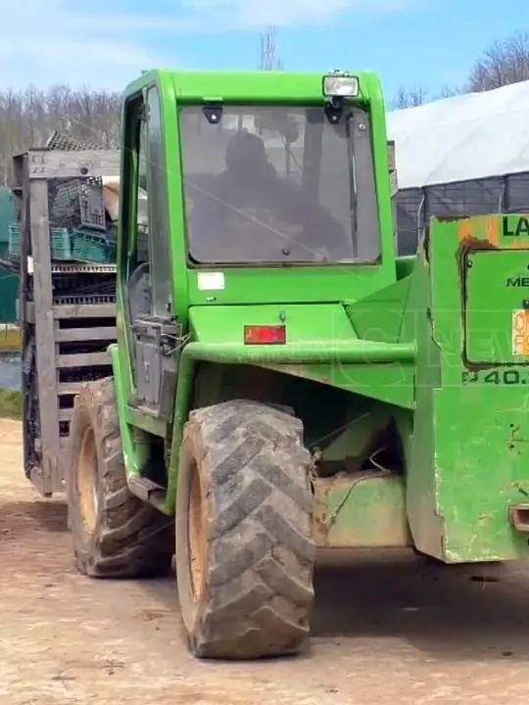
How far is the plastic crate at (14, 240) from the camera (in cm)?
1258.6
